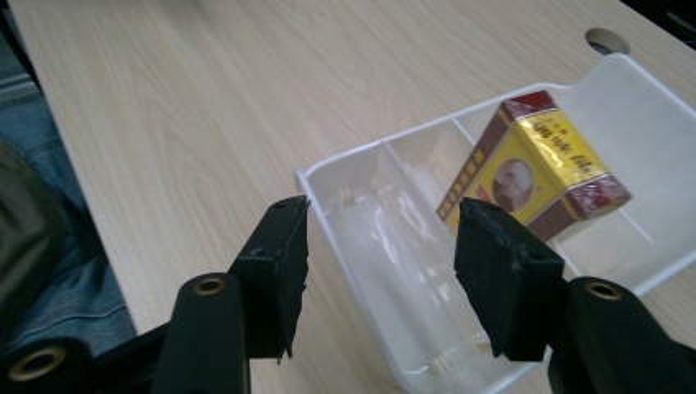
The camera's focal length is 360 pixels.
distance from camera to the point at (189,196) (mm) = 259
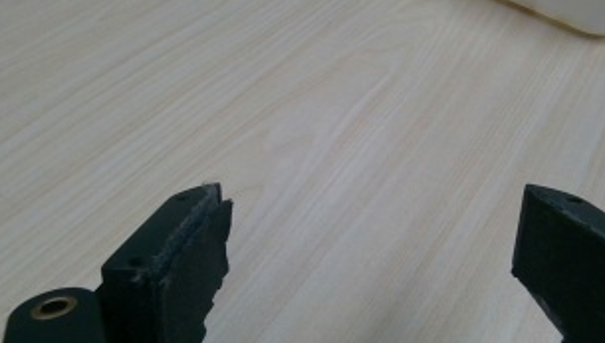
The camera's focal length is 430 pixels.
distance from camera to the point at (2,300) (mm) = 186
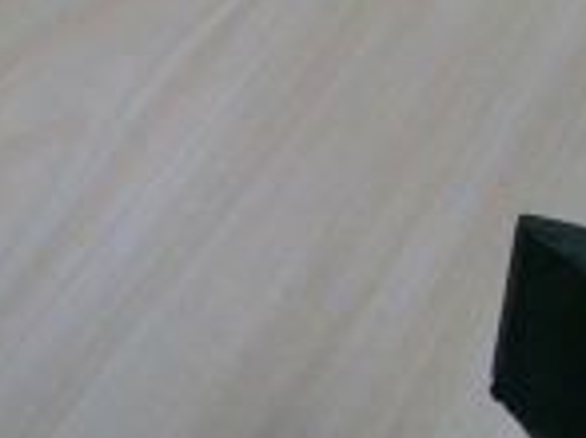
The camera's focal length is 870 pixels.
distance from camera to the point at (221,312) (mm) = 199
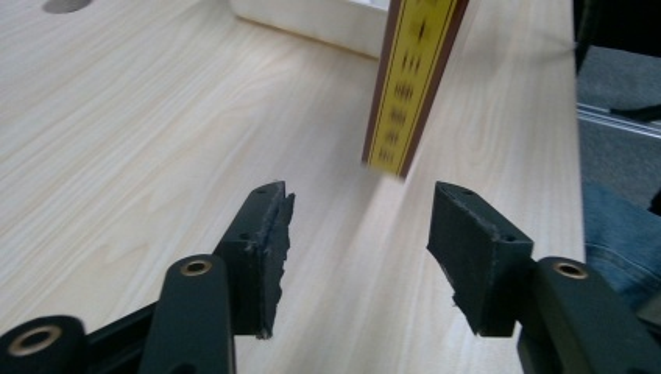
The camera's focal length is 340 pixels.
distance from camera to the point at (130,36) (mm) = 329
